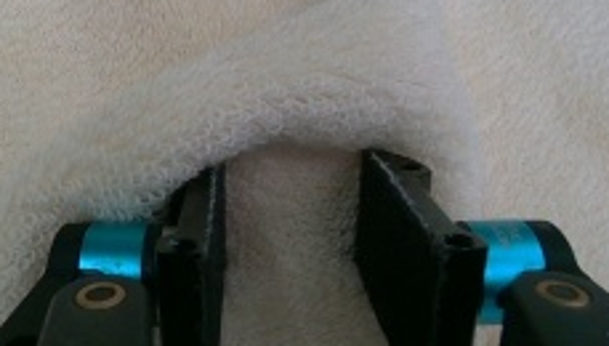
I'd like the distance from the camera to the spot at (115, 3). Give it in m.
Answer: 0.127
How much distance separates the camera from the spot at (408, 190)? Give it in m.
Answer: 0.089
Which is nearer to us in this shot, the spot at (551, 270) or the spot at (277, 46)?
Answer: spot at (551, 270)
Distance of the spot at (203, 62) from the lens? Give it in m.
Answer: 0.102
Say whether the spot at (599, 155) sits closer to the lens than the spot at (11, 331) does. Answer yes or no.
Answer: no
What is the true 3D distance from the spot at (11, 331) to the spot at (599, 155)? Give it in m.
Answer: 0.121
